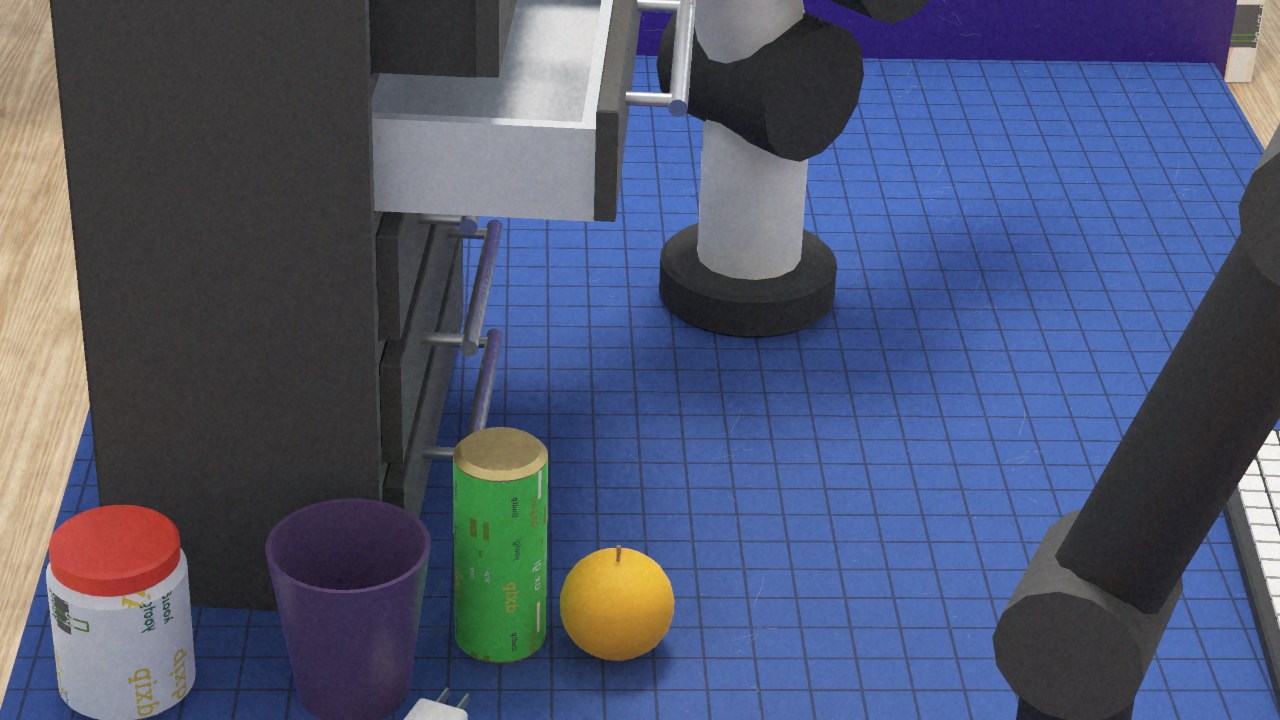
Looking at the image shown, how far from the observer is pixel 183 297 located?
1352 millimetres

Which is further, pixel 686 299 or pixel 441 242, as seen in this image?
pixel 686 299

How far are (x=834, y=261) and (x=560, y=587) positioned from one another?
0.412 m

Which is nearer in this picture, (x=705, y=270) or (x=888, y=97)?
(x=705, y=270)

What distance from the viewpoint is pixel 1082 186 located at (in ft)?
6.494

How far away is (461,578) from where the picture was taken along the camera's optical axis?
139.9 cm

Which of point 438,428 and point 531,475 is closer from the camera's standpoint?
point 531,475

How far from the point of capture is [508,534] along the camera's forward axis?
1.371 metres

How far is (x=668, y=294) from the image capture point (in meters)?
1.773

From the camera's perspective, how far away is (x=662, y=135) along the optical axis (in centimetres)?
203.7

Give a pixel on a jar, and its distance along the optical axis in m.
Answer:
[120, 613], 1.322 m

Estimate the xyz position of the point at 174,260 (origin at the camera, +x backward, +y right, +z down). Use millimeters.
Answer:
(-1341, -254, -54)

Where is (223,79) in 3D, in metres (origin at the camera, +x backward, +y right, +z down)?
(-1.284, -0.218, -0.147)

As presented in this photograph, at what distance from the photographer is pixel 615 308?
178.5 centimetres

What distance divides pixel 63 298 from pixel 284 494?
5.862 feet

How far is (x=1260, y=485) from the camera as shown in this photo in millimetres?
1578

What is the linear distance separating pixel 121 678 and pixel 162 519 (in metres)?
0.089

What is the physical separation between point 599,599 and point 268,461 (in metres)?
0.205
